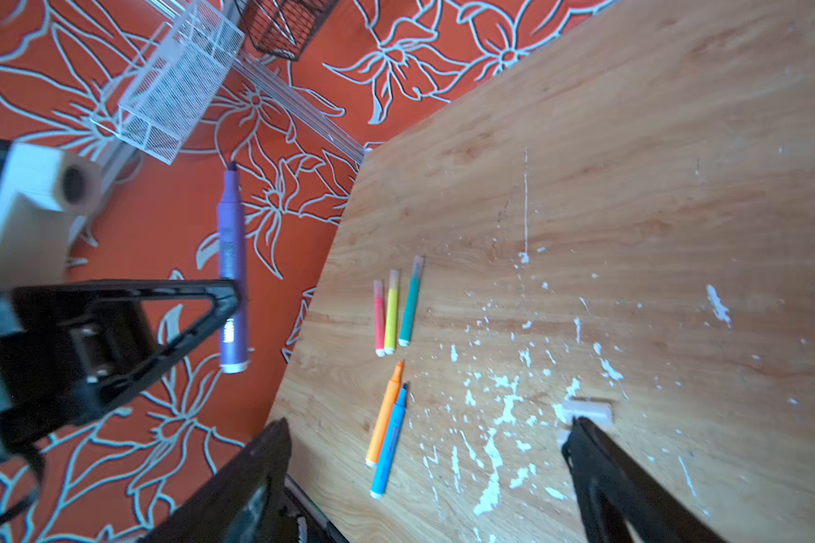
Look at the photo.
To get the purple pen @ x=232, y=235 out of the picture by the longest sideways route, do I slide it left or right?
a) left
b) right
b) right

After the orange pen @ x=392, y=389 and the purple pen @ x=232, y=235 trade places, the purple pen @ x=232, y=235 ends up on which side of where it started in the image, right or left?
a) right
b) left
a) right

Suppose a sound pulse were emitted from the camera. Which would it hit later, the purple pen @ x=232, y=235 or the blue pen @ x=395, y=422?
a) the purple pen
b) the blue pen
b) the blue pen

